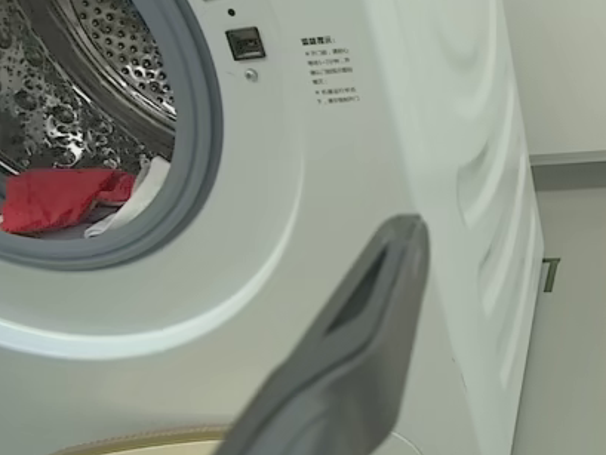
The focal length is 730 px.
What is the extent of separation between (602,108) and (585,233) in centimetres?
19.2

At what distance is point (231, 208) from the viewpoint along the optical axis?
57.9cm

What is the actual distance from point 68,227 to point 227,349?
0.569 ft

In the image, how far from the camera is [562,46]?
1003 millimetres

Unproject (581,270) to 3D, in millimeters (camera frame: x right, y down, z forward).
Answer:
(377, 61, 958)

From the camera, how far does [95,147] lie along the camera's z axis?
0.771 metres

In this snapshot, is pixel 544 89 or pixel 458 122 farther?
pixel 544 89

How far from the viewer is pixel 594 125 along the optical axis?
1043mm

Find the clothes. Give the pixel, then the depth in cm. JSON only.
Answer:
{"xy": [61, 200], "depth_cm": 69.4}

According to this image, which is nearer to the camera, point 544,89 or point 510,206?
point 510,206

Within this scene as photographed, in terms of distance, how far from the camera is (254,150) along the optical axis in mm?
547

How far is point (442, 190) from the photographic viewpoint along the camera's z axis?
1.791ft

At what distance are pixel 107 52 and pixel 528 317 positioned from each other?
0.520 meters

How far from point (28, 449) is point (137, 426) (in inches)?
5.20

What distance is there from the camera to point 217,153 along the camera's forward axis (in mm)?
563

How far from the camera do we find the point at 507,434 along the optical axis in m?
0.673

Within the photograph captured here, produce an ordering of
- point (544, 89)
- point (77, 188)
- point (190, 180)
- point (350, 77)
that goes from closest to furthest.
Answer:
point (350, 77) → point (190, 180) → point (77, 188) → point (544, 89)

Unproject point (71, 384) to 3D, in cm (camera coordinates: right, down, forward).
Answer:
(-19.0, 13.6, 71.4)
